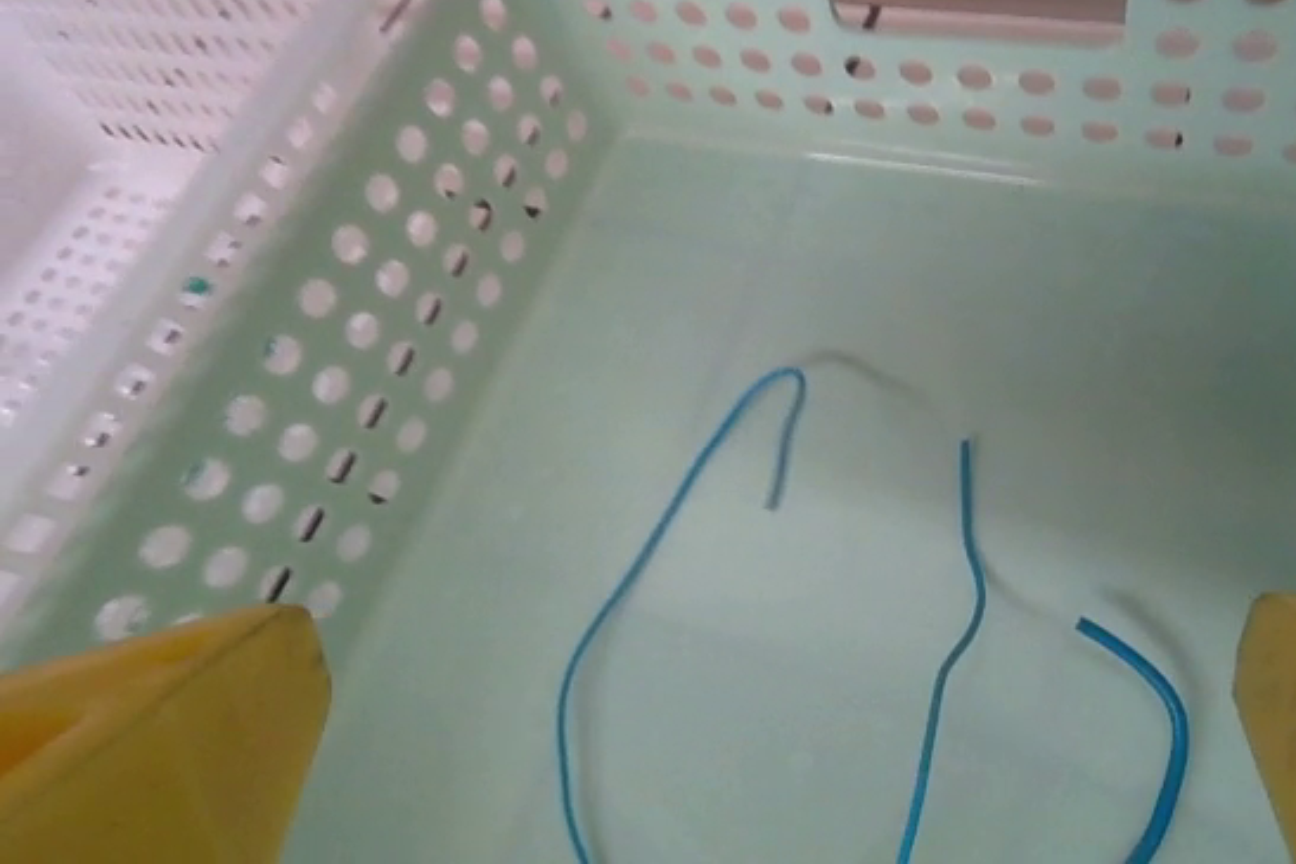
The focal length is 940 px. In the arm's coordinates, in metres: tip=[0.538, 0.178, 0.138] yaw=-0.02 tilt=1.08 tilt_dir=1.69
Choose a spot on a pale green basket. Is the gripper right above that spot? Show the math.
Pale green basket: pixel (548, 86)
Where the gripper would land: (927, 792)
Gap right in the image ≈ -0.083 m
Gap up in the image ≈ 0.179 m
Image right, in the arm's axes = (cos(yaw), sin(yaw)) = (cos(-0.02), sin(-0.02)) = (1.000, -0.020)
Image up, in the arm's axes = (-sin(yaw), cos(yaw)) = (0.020, 1.000)
Move = gap right × image right + gap up × image up = -0.083 × (1.000, -0.020) + 0.179 × (0.020, 1.000) = (-0.079, 0.181) m
Target = tip + move = (0.538, 0.178) + (-0.079, 0.181) = (0.459, 0.359) m
Length of the move = √((-0.079)² + 0.181²) = 0.197 m
Lined up (within 0.02 m)? 0.197 ≥ 0.02, so no
